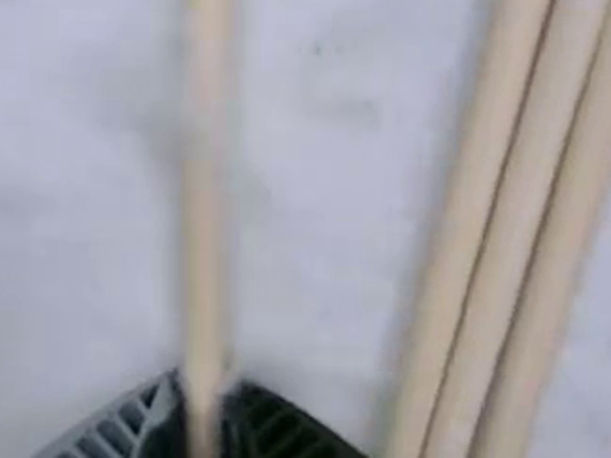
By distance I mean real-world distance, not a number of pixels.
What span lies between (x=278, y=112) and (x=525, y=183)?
0.116 ft

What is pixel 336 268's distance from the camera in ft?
0.420

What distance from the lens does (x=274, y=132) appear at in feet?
0.399

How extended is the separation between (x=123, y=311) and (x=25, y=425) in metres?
0.025

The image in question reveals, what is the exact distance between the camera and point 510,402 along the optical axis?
130 millimetres

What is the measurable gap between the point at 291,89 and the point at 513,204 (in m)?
0.035

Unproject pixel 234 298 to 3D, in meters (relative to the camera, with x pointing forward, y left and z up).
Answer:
(0.129, 0.011, -0.011)

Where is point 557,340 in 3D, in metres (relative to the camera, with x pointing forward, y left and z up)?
(0.127, -0.036, -0.016)

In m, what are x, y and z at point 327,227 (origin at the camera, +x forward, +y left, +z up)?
(0.126, -0.003, 0.000)

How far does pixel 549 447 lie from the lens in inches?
5.27

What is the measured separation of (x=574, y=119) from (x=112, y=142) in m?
0.064

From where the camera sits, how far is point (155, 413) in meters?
0.119

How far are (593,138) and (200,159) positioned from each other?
0.053m

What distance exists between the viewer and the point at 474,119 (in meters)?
0.120

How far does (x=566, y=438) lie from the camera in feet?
0.437

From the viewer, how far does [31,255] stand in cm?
12.4

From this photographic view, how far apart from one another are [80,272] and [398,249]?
47 millimetres

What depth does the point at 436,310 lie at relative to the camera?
4.99 inches
